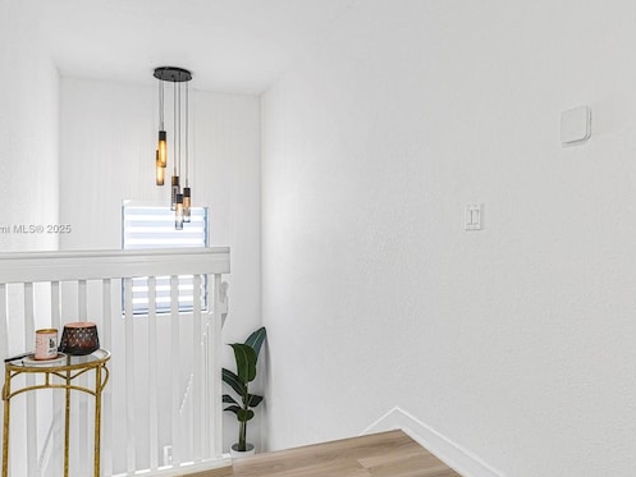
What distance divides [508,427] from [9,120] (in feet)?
8.53

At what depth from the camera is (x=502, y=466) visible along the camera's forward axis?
2001 millimetres

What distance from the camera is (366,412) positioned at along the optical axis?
3.08m

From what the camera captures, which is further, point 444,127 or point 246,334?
point 246,334

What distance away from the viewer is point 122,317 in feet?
15.9

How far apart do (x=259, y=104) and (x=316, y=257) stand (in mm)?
2193

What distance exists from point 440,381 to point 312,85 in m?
2.38

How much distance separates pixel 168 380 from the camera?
468 centimetres

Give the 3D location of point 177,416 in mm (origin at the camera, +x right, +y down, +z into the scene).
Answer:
(-586, 739, 2202)

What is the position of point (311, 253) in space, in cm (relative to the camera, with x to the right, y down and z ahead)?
(-5, 11, 389)

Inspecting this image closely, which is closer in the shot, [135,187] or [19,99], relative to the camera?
[19,99]

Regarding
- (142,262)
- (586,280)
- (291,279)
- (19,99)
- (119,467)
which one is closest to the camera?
(586,280)

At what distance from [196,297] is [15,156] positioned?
1337 mm

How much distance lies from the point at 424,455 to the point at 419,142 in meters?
1.44

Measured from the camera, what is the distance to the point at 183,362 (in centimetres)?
486

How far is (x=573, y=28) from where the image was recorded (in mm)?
1666

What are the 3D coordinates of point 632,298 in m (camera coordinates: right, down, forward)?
(0.88, 0.17, 1.47)

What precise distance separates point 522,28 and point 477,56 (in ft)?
0.82

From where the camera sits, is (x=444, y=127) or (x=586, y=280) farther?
(x=444, y=127)

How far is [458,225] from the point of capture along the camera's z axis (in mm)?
2220

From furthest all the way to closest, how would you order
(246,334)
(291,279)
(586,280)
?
(246,334), (291,279), (586,280)

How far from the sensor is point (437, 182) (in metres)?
2.37

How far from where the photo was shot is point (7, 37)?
248 cm
